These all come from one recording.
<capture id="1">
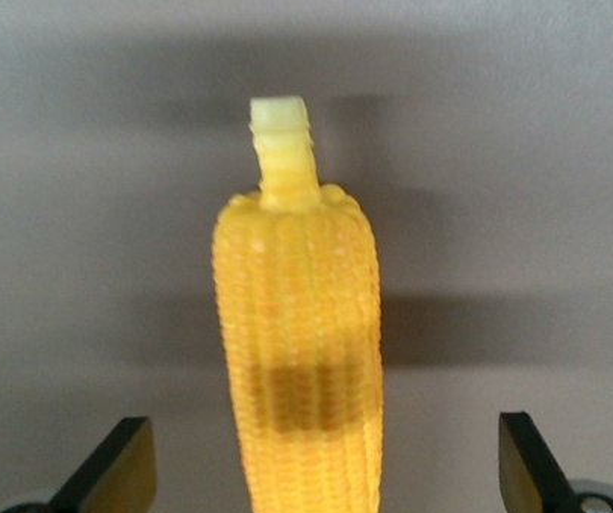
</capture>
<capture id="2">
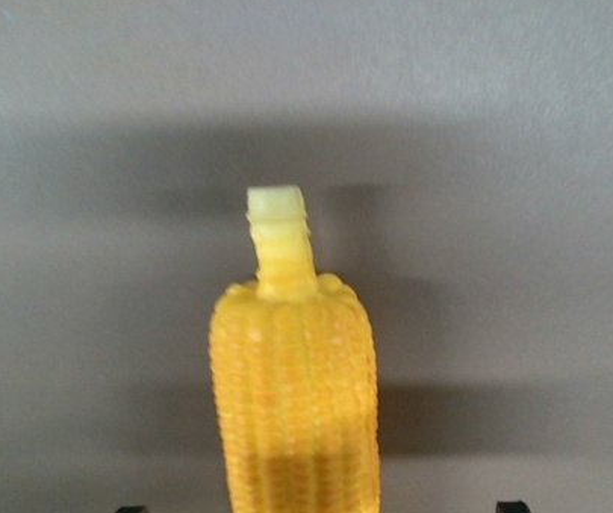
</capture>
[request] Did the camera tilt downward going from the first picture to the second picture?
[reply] No.
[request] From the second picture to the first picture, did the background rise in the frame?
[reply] Yes.
